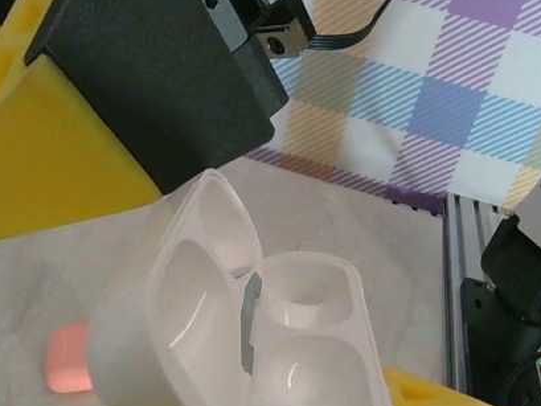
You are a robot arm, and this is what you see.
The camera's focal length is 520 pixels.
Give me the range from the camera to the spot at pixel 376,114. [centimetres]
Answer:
75.7 centimetres
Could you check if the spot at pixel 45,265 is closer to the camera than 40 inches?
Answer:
Yes
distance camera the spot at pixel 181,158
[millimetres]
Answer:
106 millimetres
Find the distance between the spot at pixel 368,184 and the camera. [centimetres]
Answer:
81.4 centimetres
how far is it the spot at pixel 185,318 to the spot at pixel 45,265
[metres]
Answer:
0.490 metres
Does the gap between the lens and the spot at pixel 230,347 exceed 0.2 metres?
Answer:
No
